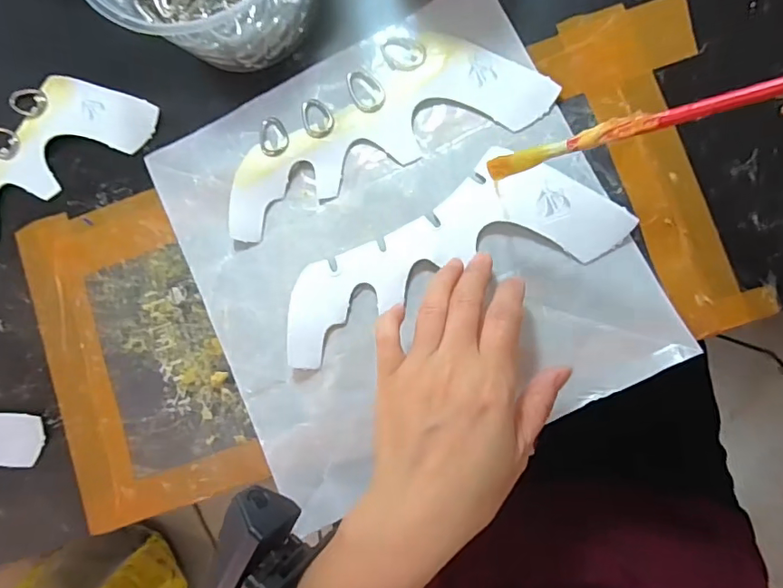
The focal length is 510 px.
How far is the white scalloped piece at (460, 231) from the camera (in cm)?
31.8
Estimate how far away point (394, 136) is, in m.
0.330
